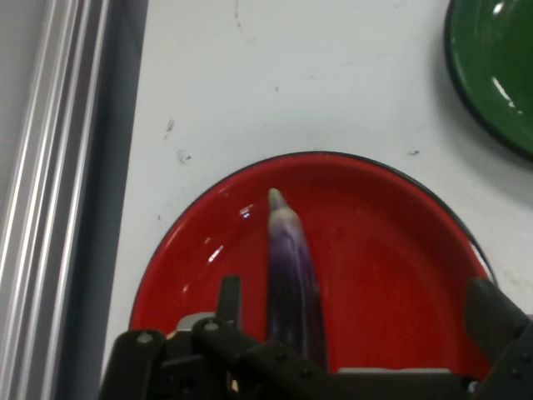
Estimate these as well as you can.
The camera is 32.3 cm above the table.
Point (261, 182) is 2.3 cm above the table.
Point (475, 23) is 1.6 cm above the table.
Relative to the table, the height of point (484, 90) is 1.8 cm.
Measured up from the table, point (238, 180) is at 3.1 cm.
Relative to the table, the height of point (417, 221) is 1.9 cm.
